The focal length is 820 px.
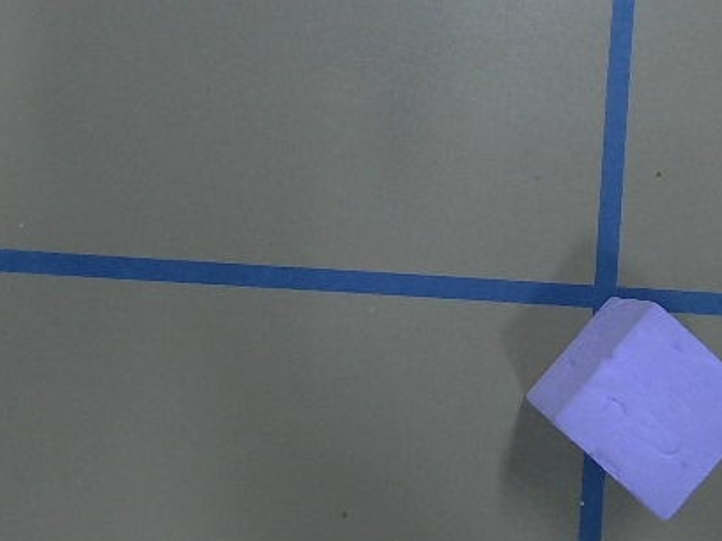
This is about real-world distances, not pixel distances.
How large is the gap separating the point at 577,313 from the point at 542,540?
0.336 feet

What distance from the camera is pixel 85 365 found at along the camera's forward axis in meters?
0.368

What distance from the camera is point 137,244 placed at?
14.44 inches

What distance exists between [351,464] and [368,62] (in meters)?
0.180

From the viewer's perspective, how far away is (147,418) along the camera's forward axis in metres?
0.367

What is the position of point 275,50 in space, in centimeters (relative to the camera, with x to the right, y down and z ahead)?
(-3.8, -9.9, 36.5)

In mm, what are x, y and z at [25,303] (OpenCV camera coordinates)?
(-149, 14, 368)

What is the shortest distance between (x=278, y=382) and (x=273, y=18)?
0.163m

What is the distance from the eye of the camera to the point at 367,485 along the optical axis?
0.366 m

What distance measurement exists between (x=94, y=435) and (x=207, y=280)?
0.085 metres

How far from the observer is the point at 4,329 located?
14.48 inches

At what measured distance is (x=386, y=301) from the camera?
0.365 m

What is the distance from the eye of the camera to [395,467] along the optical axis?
0.366 meters

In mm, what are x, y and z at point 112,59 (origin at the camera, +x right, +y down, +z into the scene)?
(-111, -95, 366)

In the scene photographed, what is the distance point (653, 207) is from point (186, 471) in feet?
0.787

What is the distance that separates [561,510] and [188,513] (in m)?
0.166

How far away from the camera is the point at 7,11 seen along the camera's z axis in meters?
0.366

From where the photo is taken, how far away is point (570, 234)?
364mm
